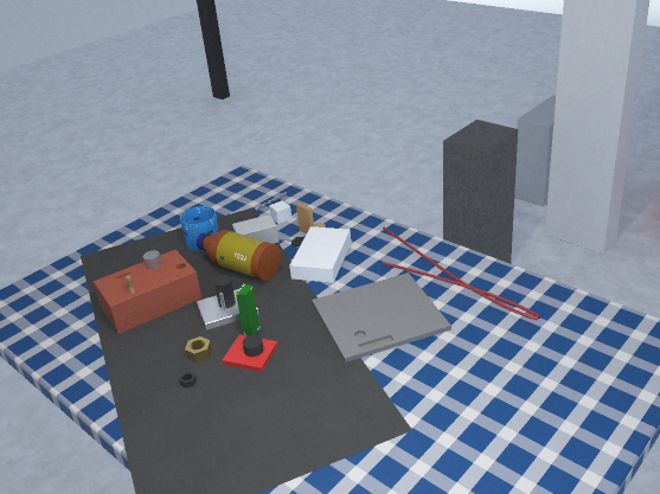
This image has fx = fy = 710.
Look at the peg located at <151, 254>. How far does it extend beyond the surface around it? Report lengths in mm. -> 20 mm
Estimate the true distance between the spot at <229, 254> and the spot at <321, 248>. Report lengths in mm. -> 151 mm
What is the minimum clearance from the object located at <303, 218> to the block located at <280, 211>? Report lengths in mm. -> 43 mm
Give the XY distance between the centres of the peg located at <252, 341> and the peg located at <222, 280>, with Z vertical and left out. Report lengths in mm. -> 120 mm
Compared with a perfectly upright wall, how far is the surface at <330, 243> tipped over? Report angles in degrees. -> 90°
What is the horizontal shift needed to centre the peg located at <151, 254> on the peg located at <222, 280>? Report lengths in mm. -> 132 mm
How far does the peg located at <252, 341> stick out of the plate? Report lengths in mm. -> 16 mm
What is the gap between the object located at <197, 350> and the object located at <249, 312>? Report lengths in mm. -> 50 mm
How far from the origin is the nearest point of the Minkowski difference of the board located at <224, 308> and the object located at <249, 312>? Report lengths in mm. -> 24 mm
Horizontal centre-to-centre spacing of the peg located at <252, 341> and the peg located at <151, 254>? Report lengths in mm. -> 238 mm
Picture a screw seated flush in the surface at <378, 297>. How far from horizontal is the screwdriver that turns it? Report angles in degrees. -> 90°
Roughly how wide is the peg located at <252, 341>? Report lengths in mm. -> 28 mm
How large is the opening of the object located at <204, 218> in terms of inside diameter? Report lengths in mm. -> 60 mm
